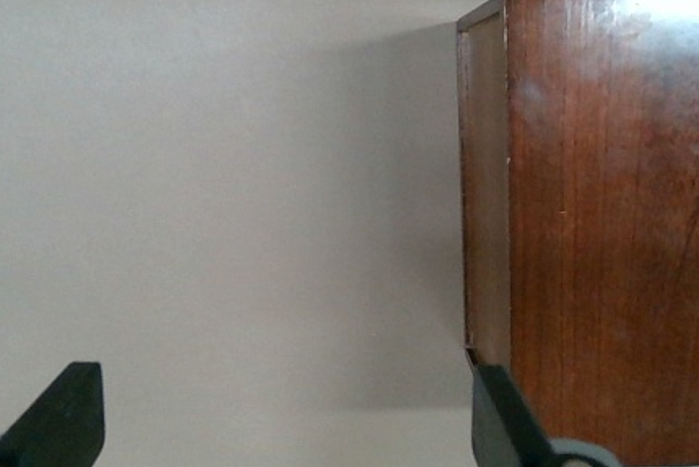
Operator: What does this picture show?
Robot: It shows a shiny brown wooden object against a plain pale surface, with a gripper's two dark fingers at the bottom edge.
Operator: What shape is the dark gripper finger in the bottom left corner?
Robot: A wedge with a slanted side
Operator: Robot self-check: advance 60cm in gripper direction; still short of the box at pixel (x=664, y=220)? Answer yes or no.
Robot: no
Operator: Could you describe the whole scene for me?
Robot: A glossy reddish-brown wooden piece, like a cabinet or box, fills the right side of the view, with a lighter panel along its edge. The rest is a plain pale greyish surface with a soft shadow beside the wood. Two dark gripper fingers poke in at the bottom.
